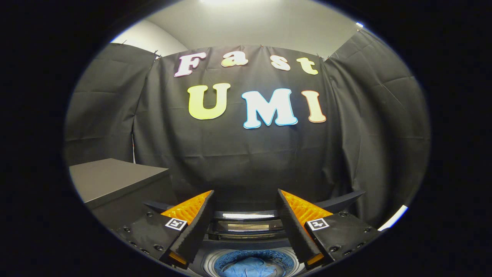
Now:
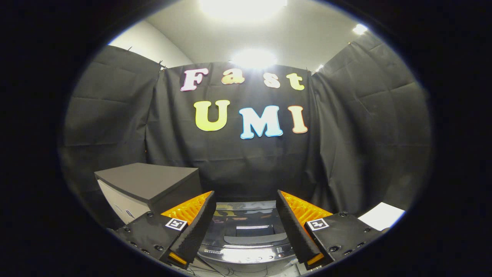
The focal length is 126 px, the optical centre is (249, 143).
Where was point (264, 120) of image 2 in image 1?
[273, 106]
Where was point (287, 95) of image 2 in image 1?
[299, 78]
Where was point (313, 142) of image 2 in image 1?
[333, 134]
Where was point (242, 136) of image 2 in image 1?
[245, 125]
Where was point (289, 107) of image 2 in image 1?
[303, 92]
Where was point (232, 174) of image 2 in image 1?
[232, 174]
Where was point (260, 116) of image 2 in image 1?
[268, 100]
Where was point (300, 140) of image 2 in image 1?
[318, 131]
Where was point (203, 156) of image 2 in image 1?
[197, 151]
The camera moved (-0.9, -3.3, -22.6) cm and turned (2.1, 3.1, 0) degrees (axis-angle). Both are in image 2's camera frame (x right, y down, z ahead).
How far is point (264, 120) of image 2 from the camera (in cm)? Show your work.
Same point in image 1: (273, 106)
Lens distortion: too large to triangulate
Depth by eye ~ 103.6 cm
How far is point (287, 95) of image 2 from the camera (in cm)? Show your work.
Same point in image 1: (299, 78)
Lens distortion: too large to triangulate
Depth by eye ~ 110.3 cm
